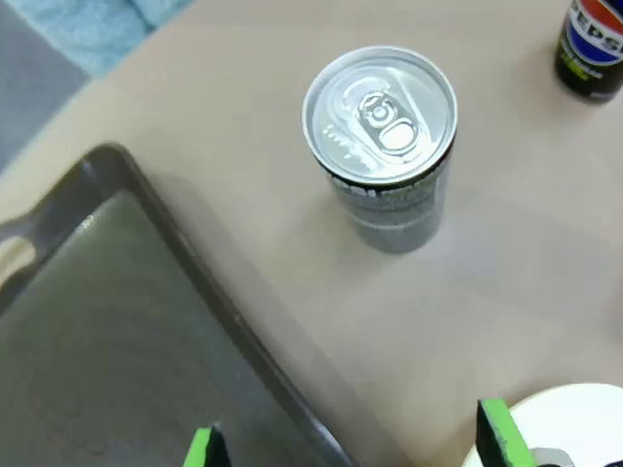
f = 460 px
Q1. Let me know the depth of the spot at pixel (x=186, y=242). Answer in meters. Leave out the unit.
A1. 0.242

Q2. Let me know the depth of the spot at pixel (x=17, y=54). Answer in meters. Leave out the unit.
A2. 1.526

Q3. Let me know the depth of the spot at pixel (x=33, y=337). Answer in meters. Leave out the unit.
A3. 0.277

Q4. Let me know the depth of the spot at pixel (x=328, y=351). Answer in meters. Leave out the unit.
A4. 0.240

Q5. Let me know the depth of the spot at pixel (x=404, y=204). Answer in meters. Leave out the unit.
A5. 0.162

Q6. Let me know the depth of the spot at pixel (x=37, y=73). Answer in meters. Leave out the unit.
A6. 1.459

